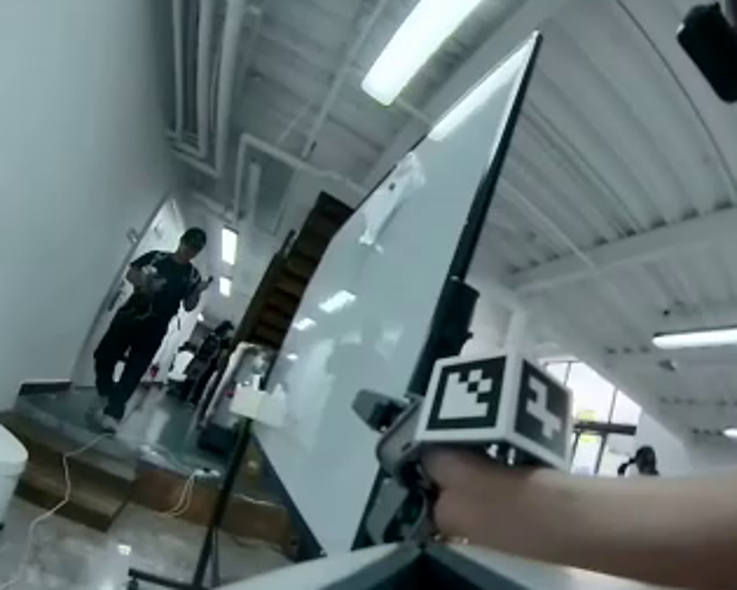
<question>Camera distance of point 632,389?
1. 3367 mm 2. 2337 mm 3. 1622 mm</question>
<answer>1</answer>
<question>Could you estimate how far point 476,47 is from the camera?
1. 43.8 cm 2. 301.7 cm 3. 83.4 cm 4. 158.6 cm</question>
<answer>4</answer>
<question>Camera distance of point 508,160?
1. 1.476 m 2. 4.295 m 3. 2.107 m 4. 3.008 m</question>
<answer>3</answer>
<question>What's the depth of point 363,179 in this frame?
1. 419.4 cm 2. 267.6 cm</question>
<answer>2</answer>
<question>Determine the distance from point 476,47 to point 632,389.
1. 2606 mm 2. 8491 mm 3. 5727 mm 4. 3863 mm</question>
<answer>4</answer>
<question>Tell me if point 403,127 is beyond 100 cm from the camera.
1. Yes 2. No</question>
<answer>1</answer>
